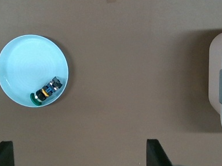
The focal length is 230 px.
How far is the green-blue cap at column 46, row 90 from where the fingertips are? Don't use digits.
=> thirty-nine centimetres
